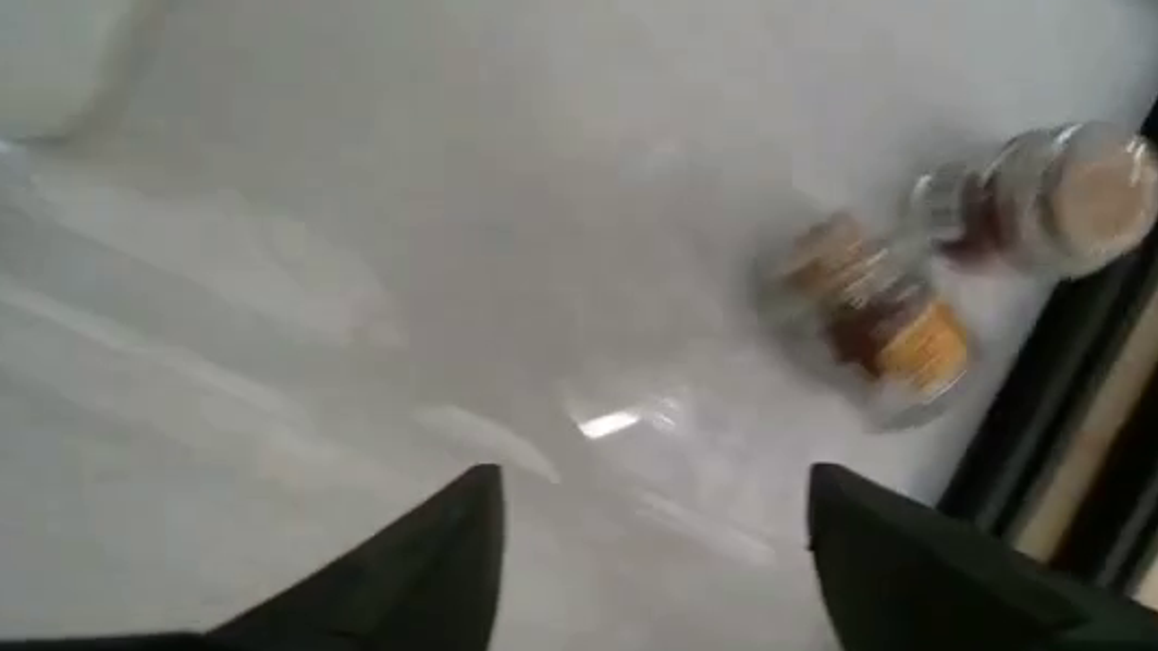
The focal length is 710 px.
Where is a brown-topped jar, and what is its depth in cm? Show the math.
Pixel: (1045, 207)
Edges: (1027, 134), (1051, 276)
Apparent size = √((1051 − 1027)² + (276 − 134)²) = 144 px
Physical size ≈ 4.2 cm
Distance = focal length × physical size ÷ apparent size = 710 × 4.2 ÷ 144 = 20.7 cm
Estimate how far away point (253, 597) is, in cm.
23.1
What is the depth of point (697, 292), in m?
0.240
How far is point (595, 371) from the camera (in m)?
0.238
